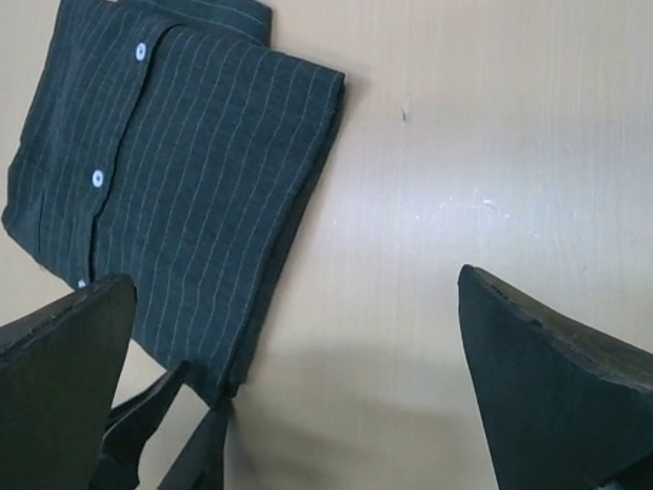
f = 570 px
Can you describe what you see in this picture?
A folded, dark pinstriped garment with white buttons lies on a pale wood-grain surface, with dark gripper parts showing along the bottom and sides.
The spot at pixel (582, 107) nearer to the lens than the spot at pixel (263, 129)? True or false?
True
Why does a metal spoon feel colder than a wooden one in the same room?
Metal conducts heat away from your hand faster than wood does.
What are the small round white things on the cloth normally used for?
Fastening a garment closed
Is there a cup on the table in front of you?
No, there's no cup.
